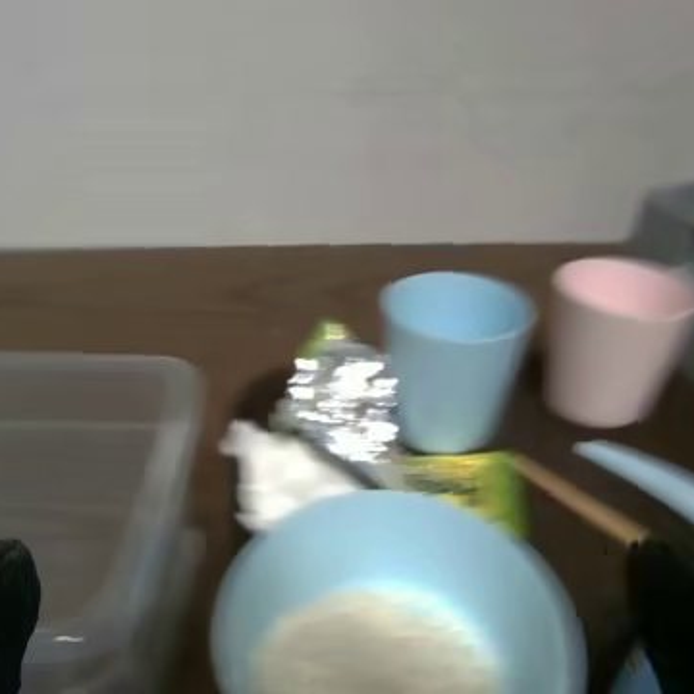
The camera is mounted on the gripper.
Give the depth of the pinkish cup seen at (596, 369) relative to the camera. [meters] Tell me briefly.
The pinkish cup seen at (596, 369) has a depth from the camera of 0.348m.
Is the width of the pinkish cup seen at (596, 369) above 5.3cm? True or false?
True.
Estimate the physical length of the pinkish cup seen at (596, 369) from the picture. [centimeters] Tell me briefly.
The overall length of the pinkish cup seen at (596, 369) works out to 10.0cm.
